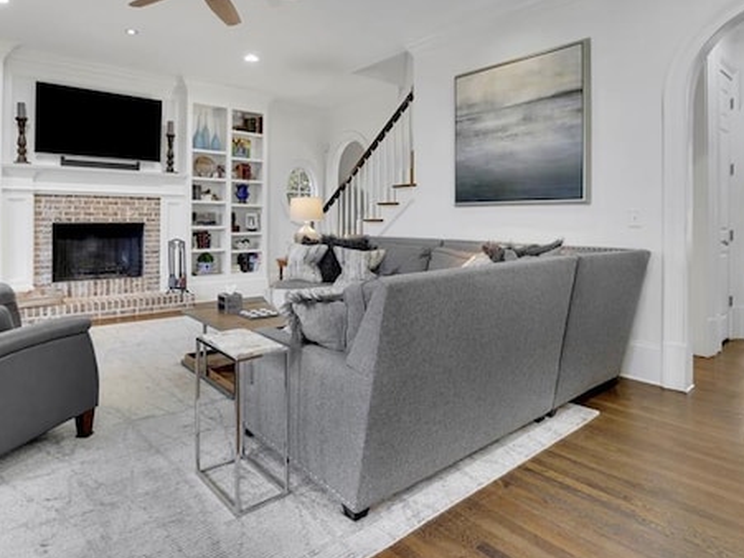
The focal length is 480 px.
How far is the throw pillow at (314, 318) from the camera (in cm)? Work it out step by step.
Opposite edges: (282, 311), (347, 311)
Real span ≈ 25.2 cm
Span in the image = 347 − 282 = 65 px
Distance = focal length × real span ÷ span in the image = 480 × 25.2 ÷ 65 = 186.1 cm
